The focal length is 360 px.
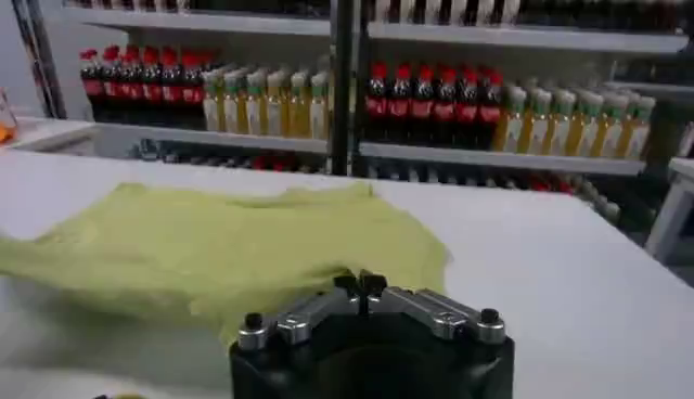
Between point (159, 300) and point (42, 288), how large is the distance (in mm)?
141

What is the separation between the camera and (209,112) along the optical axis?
1213 millimetres

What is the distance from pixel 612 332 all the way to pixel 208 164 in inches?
53.13

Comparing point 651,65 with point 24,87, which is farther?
point 24,87

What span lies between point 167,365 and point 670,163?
1.24 metres

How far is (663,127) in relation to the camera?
105.5cm

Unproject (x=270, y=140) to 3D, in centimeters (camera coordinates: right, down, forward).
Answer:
(-26.9, -22.0, 119.9)

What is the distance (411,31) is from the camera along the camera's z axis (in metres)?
1.05

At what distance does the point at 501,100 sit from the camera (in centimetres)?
113.3

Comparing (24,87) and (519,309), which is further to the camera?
(24,87)

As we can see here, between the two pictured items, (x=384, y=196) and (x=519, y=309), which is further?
(x=384, y=196)

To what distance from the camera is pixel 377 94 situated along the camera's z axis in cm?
113.7

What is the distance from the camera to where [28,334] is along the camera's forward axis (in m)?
0.31

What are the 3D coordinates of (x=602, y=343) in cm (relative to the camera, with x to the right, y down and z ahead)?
(24.1, 13.1, 34.1)

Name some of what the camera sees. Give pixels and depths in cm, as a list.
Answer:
- T-shirt (217, 249): 44.9 cm

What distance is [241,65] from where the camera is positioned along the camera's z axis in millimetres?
1404

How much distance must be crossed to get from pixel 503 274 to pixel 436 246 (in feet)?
0.30

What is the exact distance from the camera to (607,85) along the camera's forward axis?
49.15 inches
